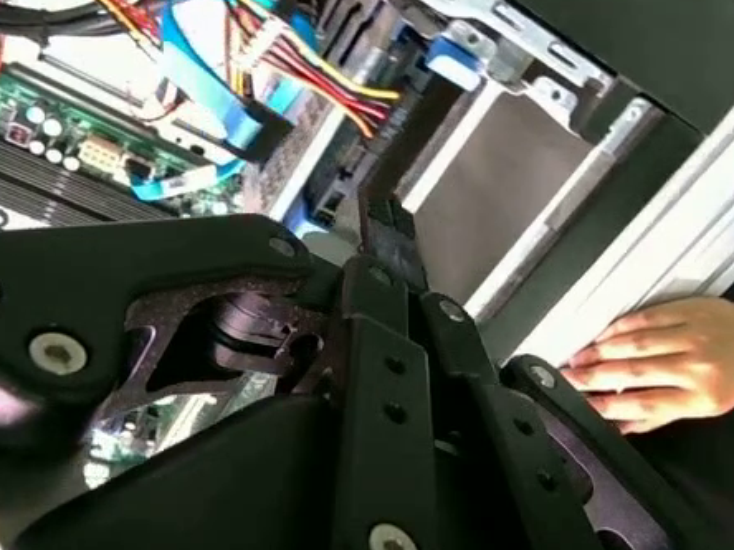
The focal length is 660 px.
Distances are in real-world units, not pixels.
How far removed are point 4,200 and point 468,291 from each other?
253 mm

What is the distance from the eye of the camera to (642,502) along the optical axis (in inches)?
4.01

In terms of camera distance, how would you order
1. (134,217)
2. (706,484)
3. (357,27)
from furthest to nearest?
(706,484) > (134,217) > (357,27)

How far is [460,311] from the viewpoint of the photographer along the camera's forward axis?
13.6cm

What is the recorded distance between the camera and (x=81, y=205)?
0.356 metres

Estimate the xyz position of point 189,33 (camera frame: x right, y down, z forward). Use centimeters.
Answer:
(-9.0, -12.2, 32.7)

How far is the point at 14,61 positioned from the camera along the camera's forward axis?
0.323 metres

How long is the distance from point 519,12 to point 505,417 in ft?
0.451

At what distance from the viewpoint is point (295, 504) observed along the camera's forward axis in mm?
74

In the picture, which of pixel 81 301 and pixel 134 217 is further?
pixel 134 217

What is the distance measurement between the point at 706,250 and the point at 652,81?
0.317 m

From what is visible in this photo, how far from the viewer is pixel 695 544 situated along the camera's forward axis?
0.096m

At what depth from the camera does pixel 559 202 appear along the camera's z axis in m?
0.231

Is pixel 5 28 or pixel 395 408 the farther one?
pixel 5 28

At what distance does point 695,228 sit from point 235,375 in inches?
17.25

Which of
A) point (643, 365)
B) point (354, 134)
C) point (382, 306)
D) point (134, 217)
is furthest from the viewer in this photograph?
point (643, 365)

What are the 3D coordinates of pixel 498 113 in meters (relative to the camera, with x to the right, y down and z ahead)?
(0.066, -0.081, 0.332)

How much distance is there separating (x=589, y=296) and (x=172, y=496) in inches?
17.98

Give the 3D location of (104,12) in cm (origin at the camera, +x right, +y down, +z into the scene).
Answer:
(-11.3, -11.4, 27.6)

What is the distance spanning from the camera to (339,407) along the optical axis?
85 millimetres

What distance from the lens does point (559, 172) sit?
0.860ft

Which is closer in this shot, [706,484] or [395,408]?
[395,408]
